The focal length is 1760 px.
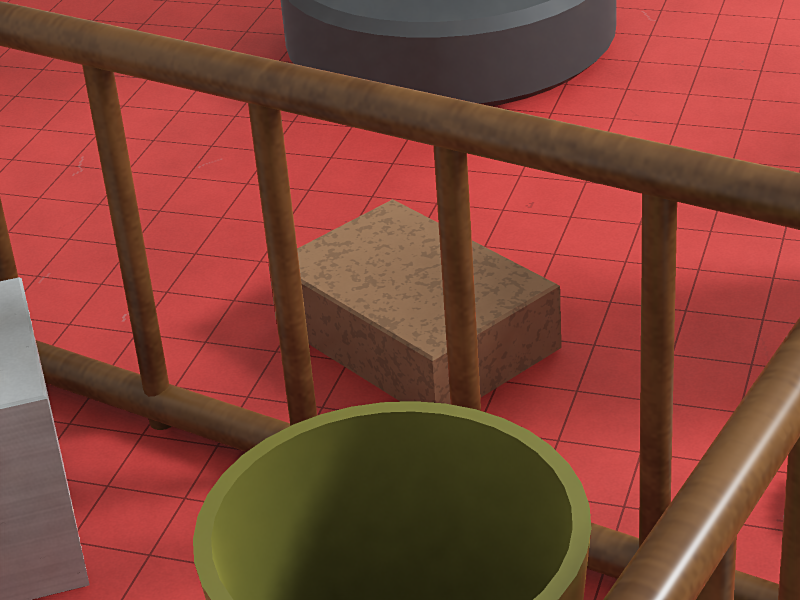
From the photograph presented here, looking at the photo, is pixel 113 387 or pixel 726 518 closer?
pixel 726 518

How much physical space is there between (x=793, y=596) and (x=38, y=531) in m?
0.185

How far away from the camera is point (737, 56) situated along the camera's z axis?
0.651m

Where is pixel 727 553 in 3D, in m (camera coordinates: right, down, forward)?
(0.051, 0.039, 0.275)

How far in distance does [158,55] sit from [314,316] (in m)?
0.118

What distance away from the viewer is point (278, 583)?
317 millimetres

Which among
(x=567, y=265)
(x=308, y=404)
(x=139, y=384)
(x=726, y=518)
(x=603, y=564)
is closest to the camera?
(x=726, y=518)

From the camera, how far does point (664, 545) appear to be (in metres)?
0.258

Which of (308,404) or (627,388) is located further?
(627,388)

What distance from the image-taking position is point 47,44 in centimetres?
42.7

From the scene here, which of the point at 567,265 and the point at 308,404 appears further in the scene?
the point at 567,265

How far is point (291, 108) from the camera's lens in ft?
1.299

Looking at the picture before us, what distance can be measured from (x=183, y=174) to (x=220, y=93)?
20.4cm

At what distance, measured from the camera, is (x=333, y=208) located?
1.905 ft

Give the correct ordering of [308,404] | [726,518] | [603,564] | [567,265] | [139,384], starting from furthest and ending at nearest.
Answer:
[567,265] → [139,384] → [308,404] → [603,564] → [726,518]

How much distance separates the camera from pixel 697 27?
2.210 ft

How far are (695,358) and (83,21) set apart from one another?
0.639ft

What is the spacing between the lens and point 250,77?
399 millimetres

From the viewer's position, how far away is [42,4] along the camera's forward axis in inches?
28.91

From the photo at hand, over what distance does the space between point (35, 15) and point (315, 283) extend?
117 mm

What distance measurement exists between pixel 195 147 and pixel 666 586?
398 millimetres

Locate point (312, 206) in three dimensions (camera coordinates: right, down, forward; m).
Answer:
(-0.029, -0.031, 0.583)

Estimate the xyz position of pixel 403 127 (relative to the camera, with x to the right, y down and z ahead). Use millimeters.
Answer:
(1, -37, 381)
